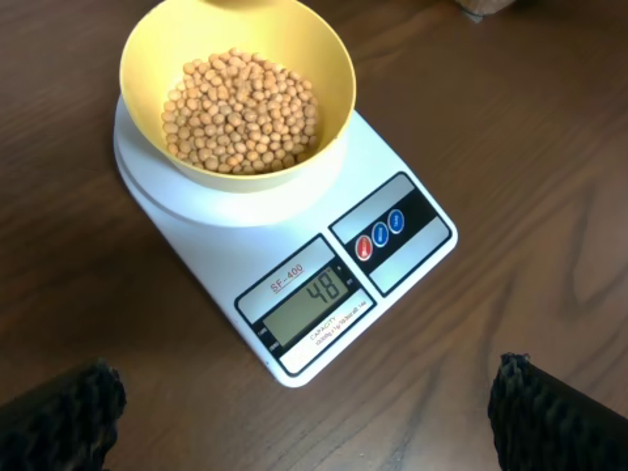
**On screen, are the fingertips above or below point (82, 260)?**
below

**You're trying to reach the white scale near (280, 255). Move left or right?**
left

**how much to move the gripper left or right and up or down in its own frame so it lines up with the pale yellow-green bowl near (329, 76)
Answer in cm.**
1.1 cm right, 4.7 cm up

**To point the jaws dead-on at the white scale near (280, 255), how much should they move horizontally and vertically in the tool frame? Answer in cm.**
1.8 cm left, 4.9 cm down

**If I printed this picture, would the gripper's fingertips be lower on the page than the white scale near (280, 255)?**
yes

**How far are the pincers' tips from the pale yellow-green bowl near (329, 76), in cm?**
20.3 cm

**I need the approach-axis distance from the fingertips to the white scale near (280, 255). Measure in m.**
0.152 m

